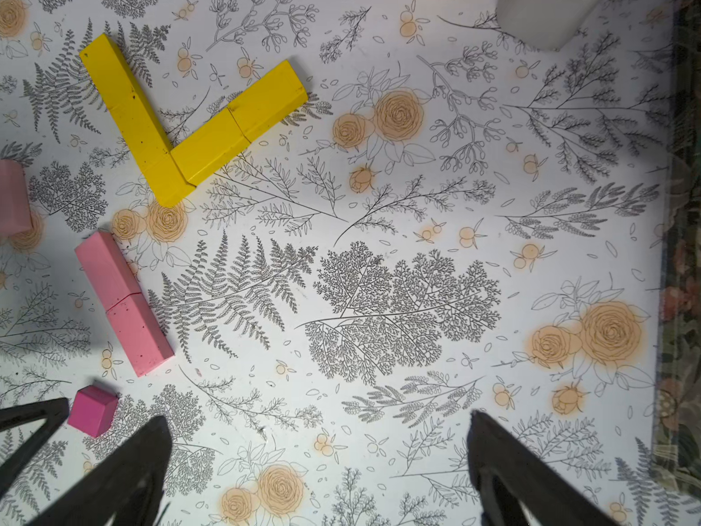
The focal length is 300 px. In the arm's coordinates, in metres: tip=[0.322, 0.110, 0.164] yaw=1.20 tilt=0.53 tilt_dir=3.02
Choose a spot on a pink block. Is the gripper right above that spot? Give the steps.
Pink block: at (3, 176)
Where the gripper would land: (344, 335)
Error right in the picture ≈ -0.314 m
Error up in the picture ≈ 0.130 m
Picture right, in the arm's axes = (cos(yaw), sin(yaw)) = (cos(1.20), sin(1.20)) = (0.362, 0.932)
Picture up, in the arm's axes = (-sin(yaw), cos(yaw)) = (-0.932, 0.362)
Move = error right · picture right + error up · picture up = -0.314 · (0.362, 0.932) + 0.130 · (-0.932, 0.362) = (-0.235, -0.246) m
Goal = tip + move = (0.322, 0.110) + (-0.235, -0.246) = (0.087, -0.136) m
Distance to move = √((-0.235)² + (-0.246)²) = 0.340 m
Lined up (within 0.02 m)? 0.340 ≥ 0.02, so no
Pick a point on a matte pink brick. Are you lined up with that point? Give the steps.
Matte pink brick: at (113, 282)
Where the gripper would land: (344, 335)
Error right in the picture ≈ -0.202 m
Error up in the picture ≈ 0.039 m
Picture right, in the arm's axes = (cos(yaw), sin(yaw)) = (cos(1.20), sin(1.20)) = (0.362, 0.932)
Picture up, in the arm's axes = (-sin(yaw), cos(yaw)) = (-0.932, 0.362)
Move = error right · picture right + error up · picture up = -0.202 · (0.362, 0.932) + 0.039 · (-0.932, 0.362) = (-0.109, -0.174) m
Goal = tip + move = (0.322, 0.110) + (-0.109, -0.174) = (0.213, -0.064) m
Distance to move = √((-0.109)² + (-0.174)²) = 0.205 m
Lined up (within 0.02 m)? 0.205 ≥ 0.02, so no
